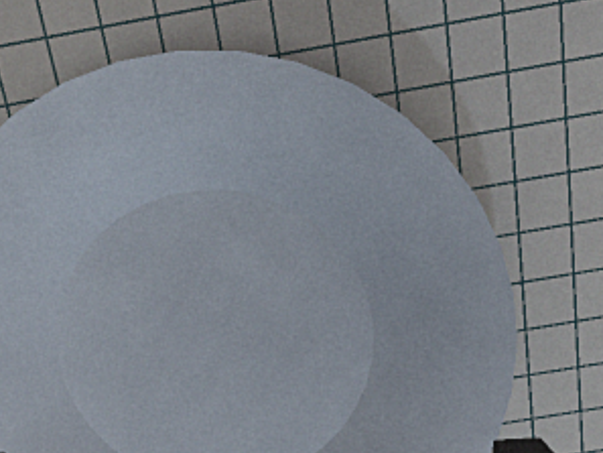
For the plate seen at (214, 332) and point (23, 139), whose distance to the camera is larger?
The plate seen at (214, 332).
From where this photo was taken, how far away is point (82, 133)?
Around 18.0 cm.
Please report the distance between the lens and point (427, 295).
Around 19.8 cm.
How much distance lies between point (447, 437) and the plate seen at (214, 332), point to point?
Around 7.0 cm.
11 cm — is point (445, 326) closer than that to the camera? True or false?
False.
